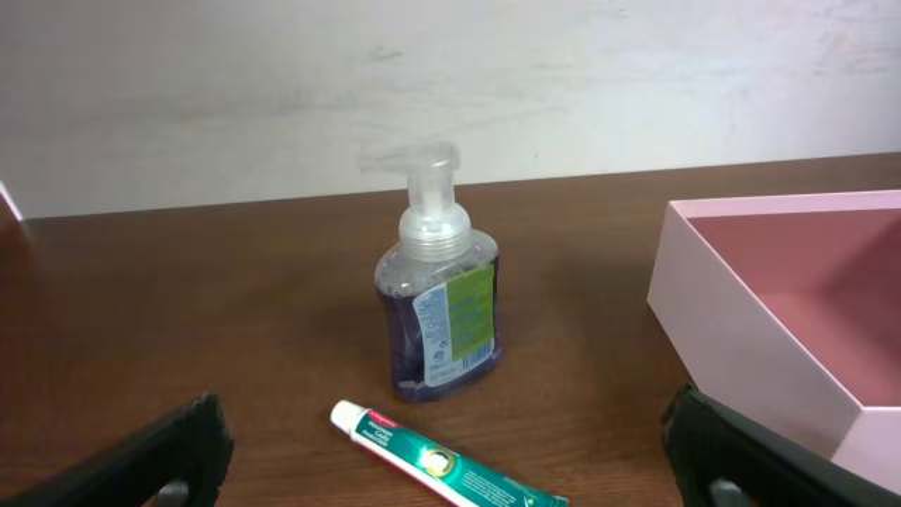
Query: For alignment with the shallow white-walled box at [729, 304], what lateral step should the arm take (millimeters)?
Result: Should be 161 millimeters right.
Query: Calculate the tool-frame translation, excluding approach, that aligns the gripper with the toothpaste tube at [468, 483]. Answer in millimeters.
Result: Aligning the claw with the toothpaste tube at [468, 483] in the gripper frame takes 9 millimeters right and 143 millimeters down.
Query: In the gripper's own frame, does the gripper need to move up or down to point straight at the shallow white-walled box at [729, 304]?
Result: It's down in the gripper's frame.
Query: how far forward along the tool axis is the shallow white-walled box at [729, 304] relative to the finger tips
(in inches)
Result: Estimated 6.0 inches.
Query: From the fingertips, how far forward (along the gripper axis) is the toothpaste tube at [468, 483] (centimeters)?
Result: Still 9.2 centimeters.
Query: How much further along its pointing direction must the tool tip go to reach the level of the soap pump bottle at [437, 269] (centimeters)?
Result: 15.6 centimeters along the approach axis.
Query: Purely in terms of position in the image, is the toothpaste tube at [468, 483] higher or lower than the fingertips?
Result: In the image, the toothpaste tube at [468, 483] appears lower than the fingertips.
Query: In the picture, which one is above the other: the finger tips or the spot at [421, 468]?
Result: The finger tips appear above the spot at [421, 468] in the picture.
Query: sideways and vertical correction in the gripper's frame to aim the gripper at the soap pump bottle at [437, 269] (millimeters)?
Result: It's 8 millimeters left and 49 millimeters down in the gripper's frame.
